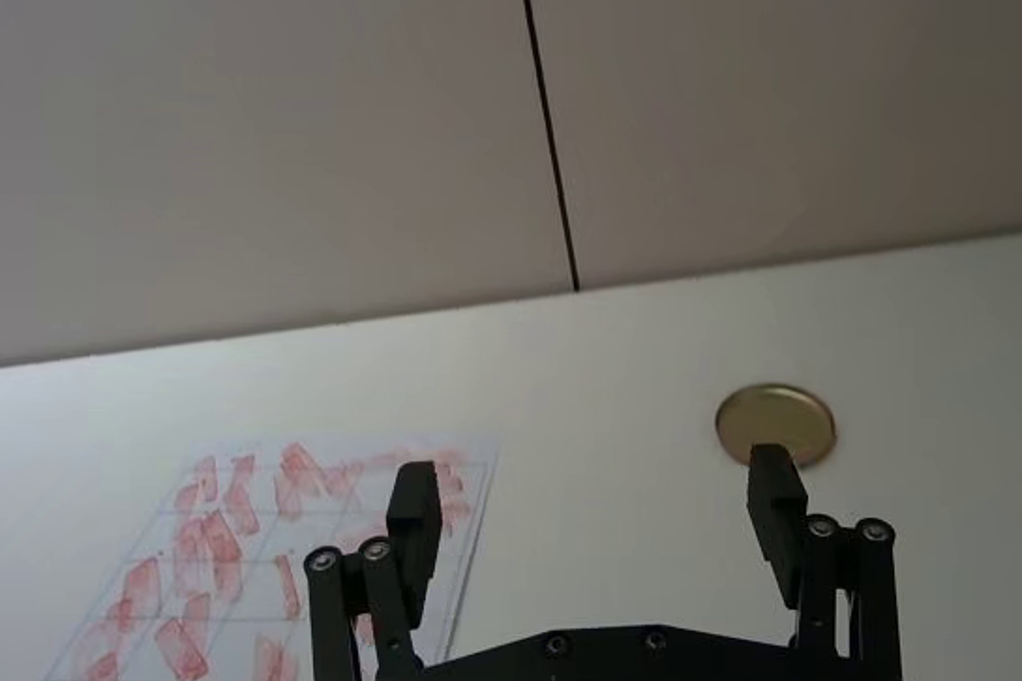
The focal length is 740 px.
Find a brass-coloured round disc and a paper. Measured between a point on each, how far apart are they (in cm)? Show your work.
Brass-coloured round disc: pixel (760, 415), depth ≈ 42.1 cm
Paper: pixel (190, 646), depth ≈ 35.6 cm
Gap across the image ≈ 31.0 cm
Depth gap = 42.1 − 35.6 = 6.5 cm
Total distance = √(gap across the image² + depth gap²) = √(31.0² + 6.5²) = 31.7 cm
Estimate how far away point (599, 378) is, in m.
0.469
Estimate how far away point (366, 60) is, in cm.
47.4
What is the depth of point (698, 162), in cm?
52.1
